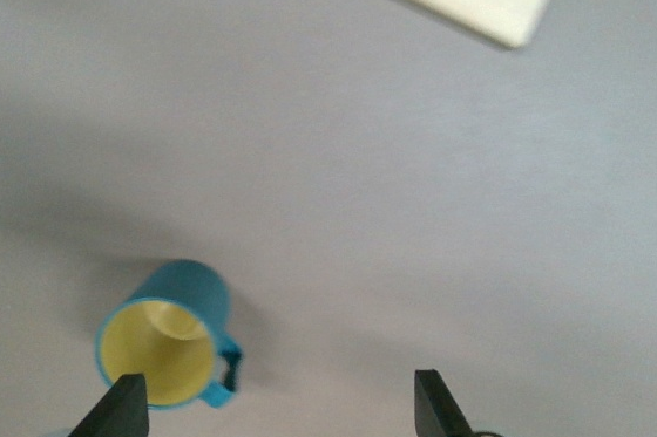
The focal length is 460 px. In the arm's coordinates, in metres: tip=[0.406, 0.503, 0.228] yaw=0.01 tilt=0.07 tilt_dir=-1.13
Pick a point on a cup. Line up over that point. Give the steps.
Cup: pixel (166, 334)
Going straight down, the gripper lands at: (290, 234)
Error right in the image ≈ -0.105 m
Error up in the image ≈ -0.079 m
Image right, in the arm's axes = (cos(yaw), sin(yaw)) = (cos(0.01), sin(0.01)) = (1.000, 0.010)
Image up, in the arm's axes = (-sin(yaw), cos(yaw)) = (-0.010, 1.000)
Move = error right * image right + error up * image up = -0.105 * (1.000, 0.010) + (-0.079) * (-0.010, 1.000) = (-0.104, -0.080) m
New position = tip + move = (0.406, 0.503) + (-0.104, -0.080) = (0.302, 0.423) m
Distance to move = sqrt((-0.104)^2 + (-0.080)^2) = 0.131 m
Lined up already (within 0.02 m)? 0.131 >= 0.02, so no
